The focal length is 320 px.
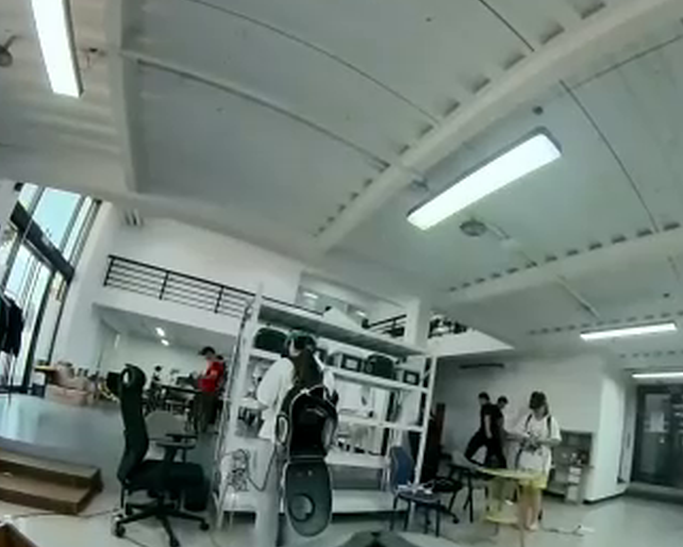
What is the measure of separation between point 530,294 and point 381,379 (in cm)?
223.5

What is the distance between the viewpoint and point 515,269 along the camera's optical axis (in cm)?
336.6

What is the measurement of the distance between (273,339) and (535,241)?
2.578 m

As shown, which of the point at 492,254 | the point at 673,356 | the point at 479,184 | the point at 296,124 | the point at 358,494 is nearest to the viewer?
the point at 479,184

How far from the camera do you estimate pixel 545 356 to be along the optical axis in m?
4.810

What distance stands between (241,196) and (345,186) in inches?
41.79

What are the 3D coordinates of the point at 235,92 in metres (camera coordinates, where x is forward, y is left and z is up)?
(2.016, 0.664, 1.163)

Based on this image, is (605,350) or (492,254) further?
(605,350)

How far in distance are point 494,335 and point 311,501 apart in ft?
13.209

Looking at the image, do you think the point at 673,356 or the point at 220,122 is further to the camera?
the point at 673,356

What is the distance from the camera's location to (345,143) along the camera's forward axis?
7.934 ft

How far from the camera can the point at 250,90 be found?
2079 millimetres

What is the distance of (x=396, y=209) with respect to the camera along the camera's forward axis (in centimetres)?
298.6

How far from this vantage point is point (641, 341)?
389.4 cm

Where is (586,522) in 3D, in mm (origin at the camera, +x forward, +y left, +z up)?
(2549, -3159, -2959)

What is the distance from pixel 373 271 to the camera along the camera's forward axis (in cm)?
400.9

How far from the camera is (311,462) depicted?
1.567m

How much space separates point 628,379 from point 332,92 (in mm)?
6697

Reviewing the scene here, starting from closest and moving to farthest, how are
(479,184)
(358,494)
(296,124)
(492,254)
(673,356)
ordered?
(479,184), (296,124), (358,494), (492,254), (673,356)

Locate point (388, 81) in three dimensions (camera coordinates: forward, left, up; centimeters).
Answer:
(188.5, -24.9, 114.6)

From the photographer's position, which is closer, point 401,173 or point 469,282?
point 401,173

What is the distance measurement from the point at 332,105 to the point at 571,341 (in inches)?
184.69

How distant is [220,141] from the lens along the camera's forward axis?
100.70 inches
